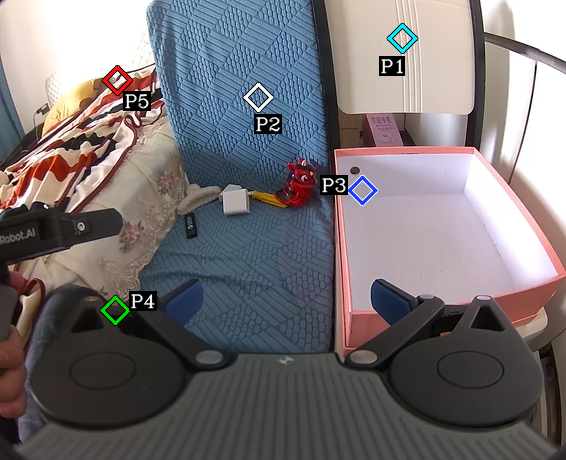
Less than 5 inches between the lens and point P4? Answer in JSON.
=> {"answer": true}
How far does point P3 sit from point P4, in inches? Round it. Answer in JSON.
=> {"answer_in": 20}
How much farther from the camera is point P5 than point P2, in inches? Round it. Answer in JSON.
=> {"answer_in": 20}
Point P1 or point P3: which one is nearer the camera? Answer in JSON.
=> {"answer": "point P1"}
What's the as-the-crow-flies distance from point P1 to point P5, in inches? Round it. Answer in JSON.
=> {"answer_in": 52}
